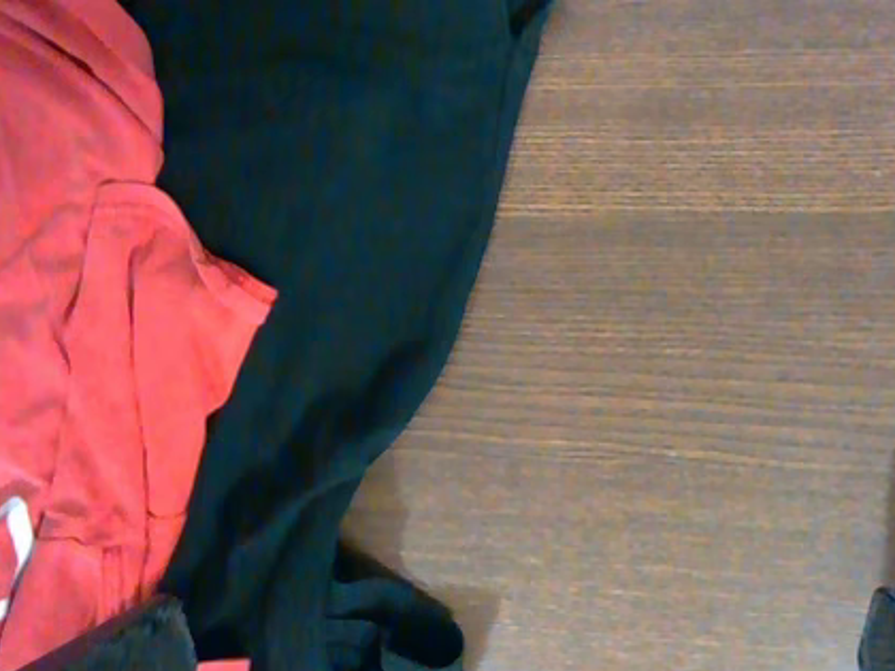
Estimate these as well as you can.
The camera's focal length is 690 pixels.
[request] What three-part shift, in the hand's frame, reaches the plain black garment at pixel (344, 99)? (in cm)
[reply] left by 8.0, up by 5.2, forward by 24.6
